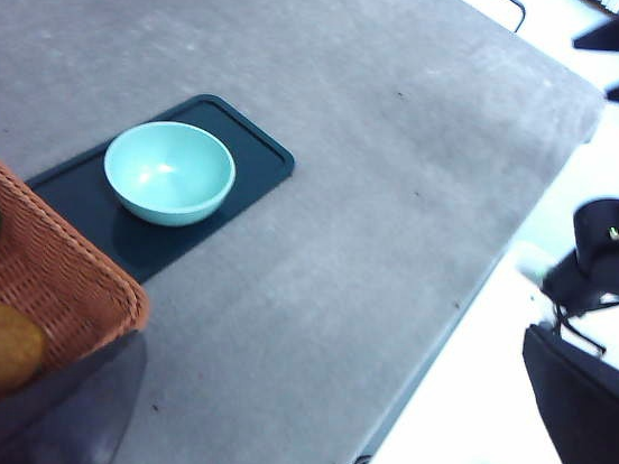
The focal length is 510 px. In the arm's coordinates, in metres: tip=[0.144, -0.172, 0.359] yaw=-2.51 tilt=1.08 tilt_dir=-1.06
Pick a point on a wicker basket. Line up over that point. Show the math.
Wicker basket: pixel (40, 268)
Spot straight below the gripper: below the image
Error right in the image ≈ -0.201 m
Error up in the image ≈ 0.203 m
Image right, in the arm's axes = (cos(yaw), sin(yaw)) = (cos(-2.51), sin(-2.51)) = (-0.807, -0.590)
Image up, in the arm's axes = (-sin(yaw), cos(yaw)) = (0.590, -0.807)
Move = error right × image right + error up × image up = -0.201 × (-0.807, -0.590) + 0.203 × (0.590, -0.807) = (0.282, -0.045) m
Target = tip + move = (0.144, -0.172) + (0.282, -0.045) = (0.426, -0.217) m
Distance to move = √(0.282² + (-0.045)²) = 0.286 m
Lined up before moving (within 0.02 m)? 0.286 ≥ 0.02, so no
